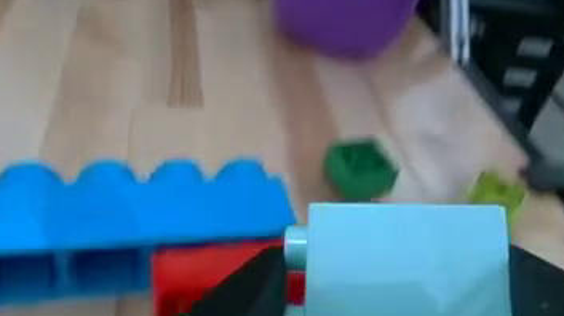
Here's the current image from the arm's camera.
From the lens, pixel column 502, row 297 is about 9cm away.
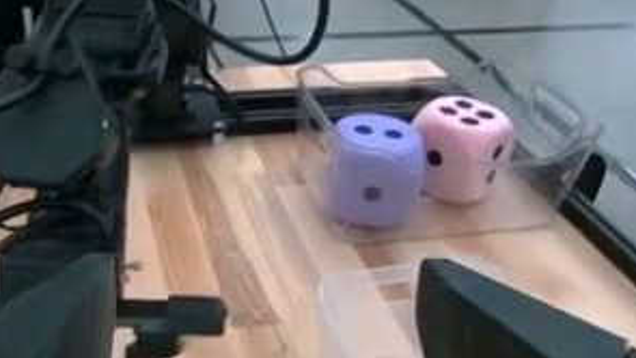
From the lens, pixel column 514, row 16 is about 401cm away.
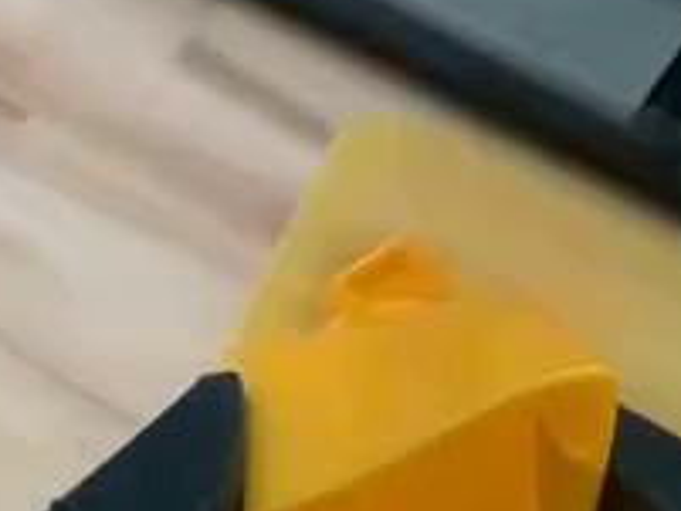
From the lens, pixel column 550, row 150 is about 41cm away.
